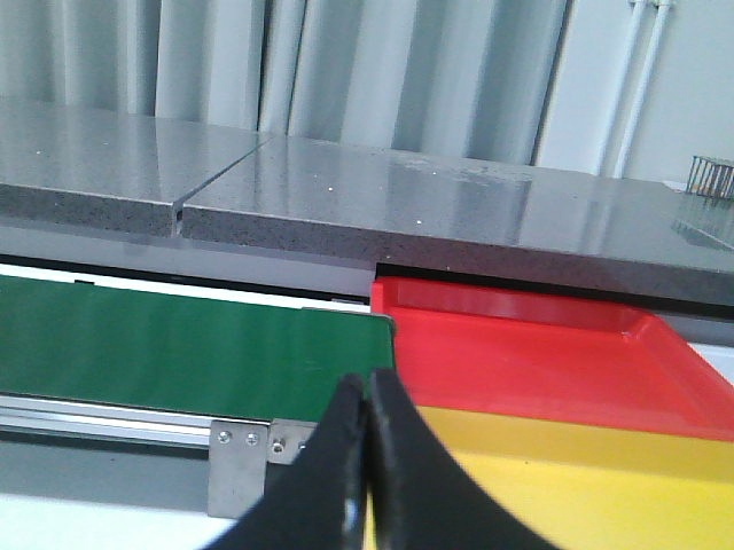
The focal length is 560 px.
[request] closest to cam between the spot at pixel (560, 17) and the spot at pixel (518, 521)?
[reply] The spot at pixel (518, 521).
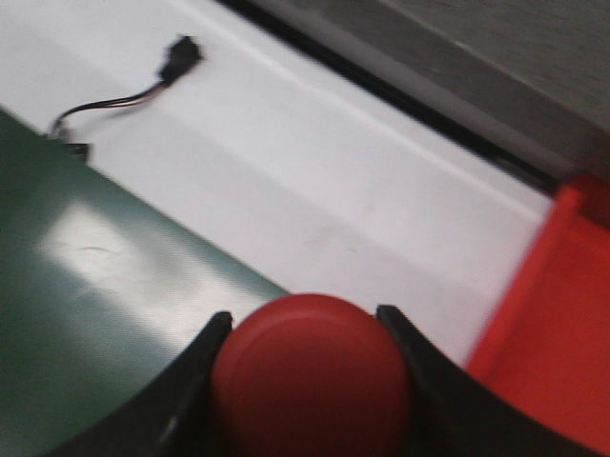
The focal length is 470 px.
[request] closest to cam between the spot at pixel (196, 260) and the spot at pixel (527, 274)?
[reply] The spot at pixel (196, 260).
